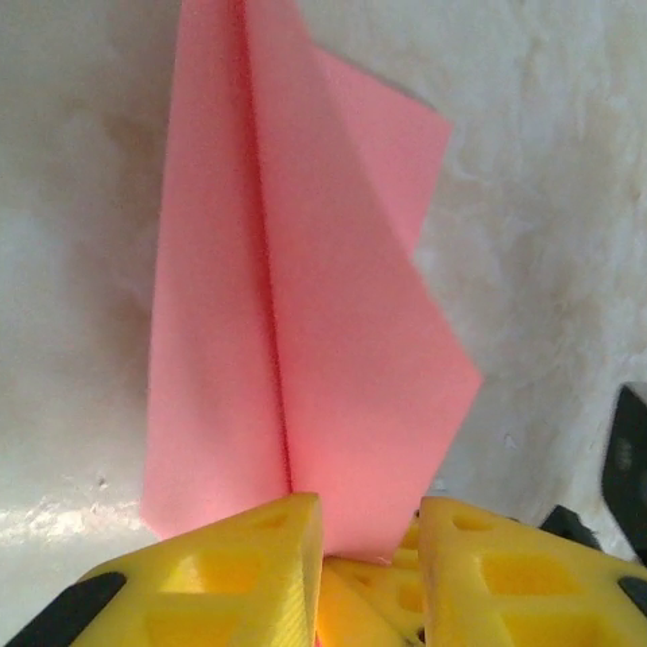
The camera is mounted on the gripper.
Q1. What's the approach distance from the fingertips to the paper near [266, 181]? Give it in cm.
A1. 5.3 cm

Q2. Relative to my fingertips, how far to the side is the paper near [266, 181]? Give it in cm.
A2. Left 2.4 cm

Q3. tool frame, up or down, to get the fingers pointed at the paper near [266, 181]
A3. Up

